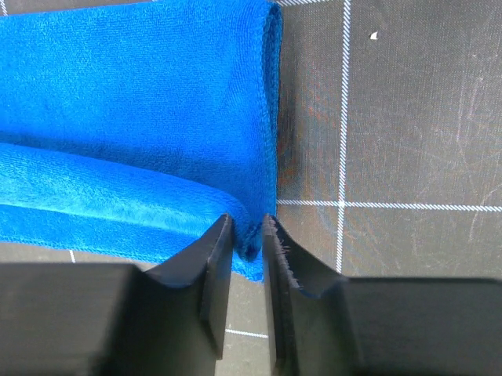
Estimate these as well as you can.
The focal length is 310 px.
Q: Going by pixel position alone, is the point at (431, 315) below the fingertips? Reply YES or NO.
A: YES
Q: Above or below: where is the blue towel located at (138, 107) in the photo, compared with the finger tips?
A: above
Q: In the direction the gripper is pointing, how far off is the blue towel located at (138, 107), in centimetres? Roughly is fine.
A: 7 cm
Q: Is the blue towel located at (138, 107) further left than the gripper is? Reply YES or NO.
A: YES
